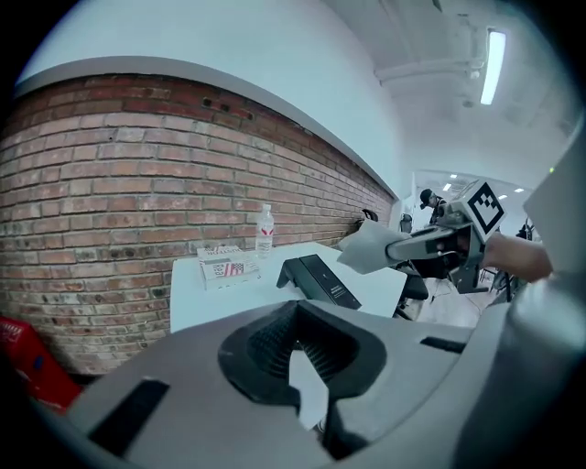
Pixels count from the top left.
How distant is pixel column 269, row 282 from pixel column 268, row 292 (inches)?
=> approx 2.0 inches
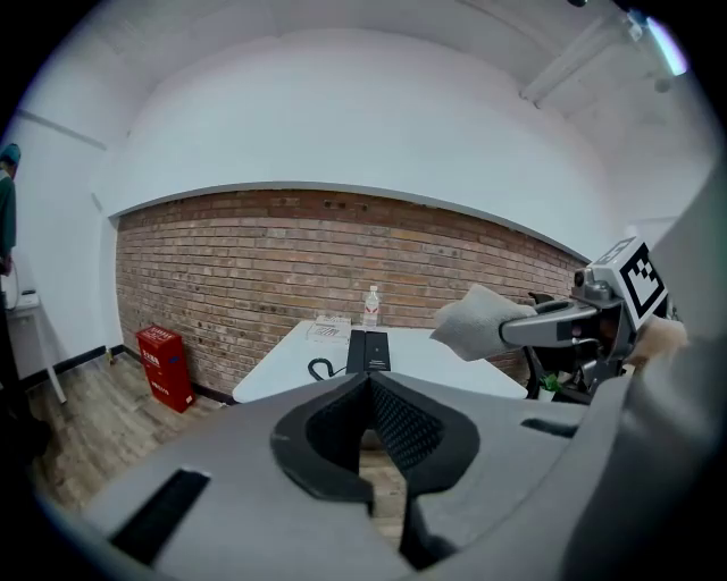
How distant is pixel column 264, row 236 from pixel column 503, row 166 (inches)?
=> approx 56.5 inches
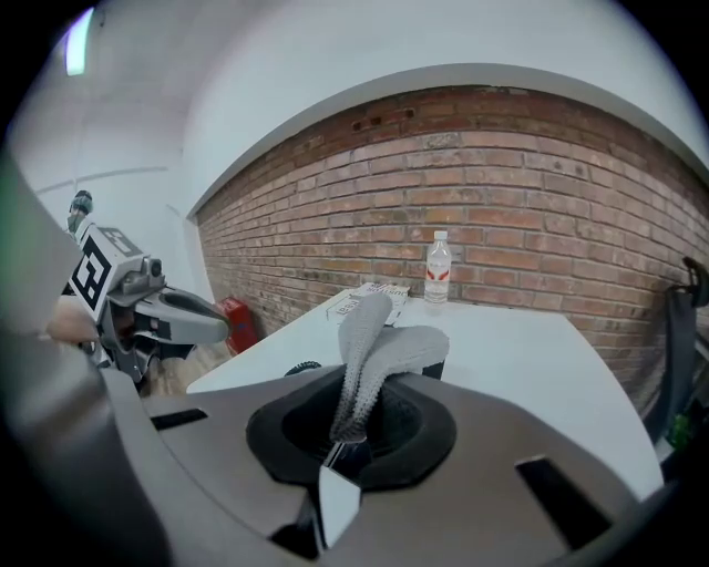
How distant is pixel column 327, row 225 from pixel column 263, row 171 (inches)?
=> approx 22.6 inches
